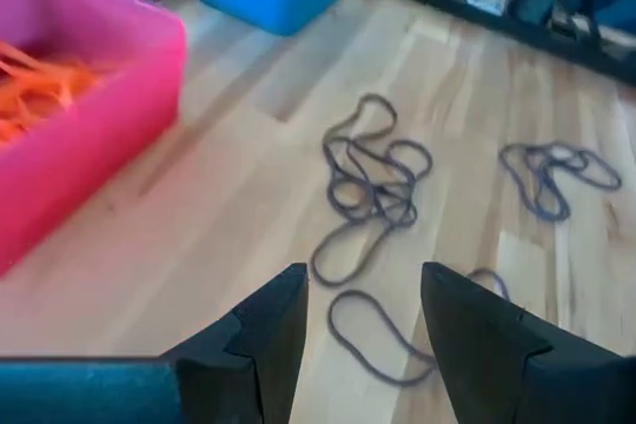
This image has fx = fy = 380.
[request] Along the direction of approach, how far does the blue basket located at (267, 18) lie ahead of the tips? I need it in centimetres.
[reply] about 31.3 centimeters
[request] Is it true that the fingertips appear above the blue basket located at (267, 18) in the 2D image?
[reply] no
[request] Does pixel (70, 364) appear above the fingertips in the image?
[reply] no
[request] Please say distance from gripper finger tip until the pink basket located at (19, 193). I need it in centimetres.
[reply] about 16.5 centimeters
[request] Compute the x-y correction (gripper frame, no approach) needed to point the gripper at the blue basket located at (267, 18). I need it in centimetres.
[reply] 7.6 centimeters left, 10.9 centimeters up
